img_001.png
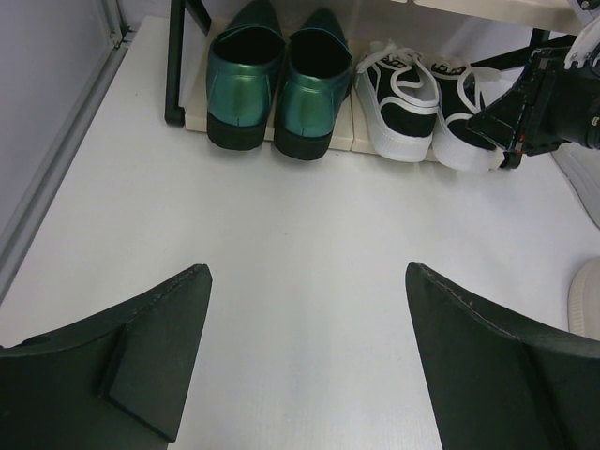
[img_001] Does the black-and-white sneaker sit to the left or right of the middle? right
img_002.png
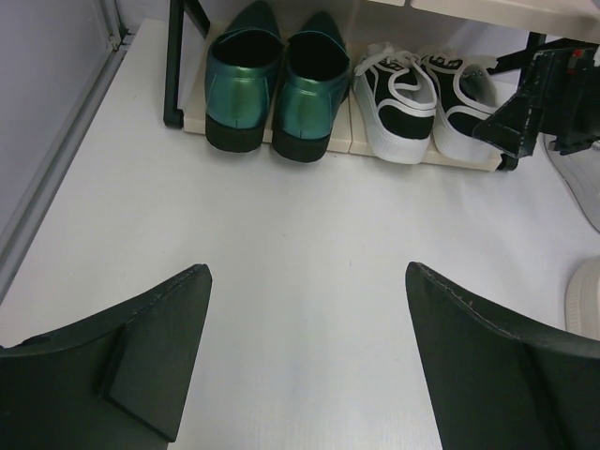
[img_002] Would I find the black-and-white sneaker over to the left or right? right
